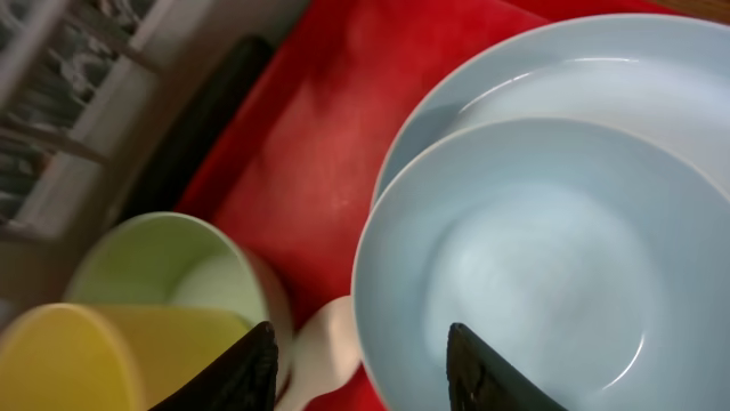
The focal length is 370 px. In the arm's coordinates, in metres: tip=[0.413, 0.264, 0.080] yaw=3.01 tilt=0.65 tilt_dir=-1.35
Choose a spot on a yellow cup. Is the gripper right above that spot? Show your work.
Yellow cup: at (95, 357)
Where the gripper would land: (401, 312)
Error right in the picture ≈ -0.120 m
Error up in the picture ≈ -0.019 m
Picture right, in the arm's axes = (cos(yaw), sin(yaw)) = (cos(3.01), sin(3.01)) = (-0.991, 0.131)
Picture up, in the arm's axes = (-sin(yaw), cos(yaw)) = (-0.131, -0.991)
Move = error right * picture right + error up * picture up = -0.120 * (-0.991, 0.131) + (-0.019) * (-0.131, -0.991) = (0.121, 0.003) m
New position = tip + move = (0.413, 0.264) + (0.121, 0.003) = (0.534, 0.267) m
Distance to move = sqrt(0.121^2 + 0.003^2) = 0.121 m
Lined up (within 0.02 m)? 0.121 >= 0.02, so no
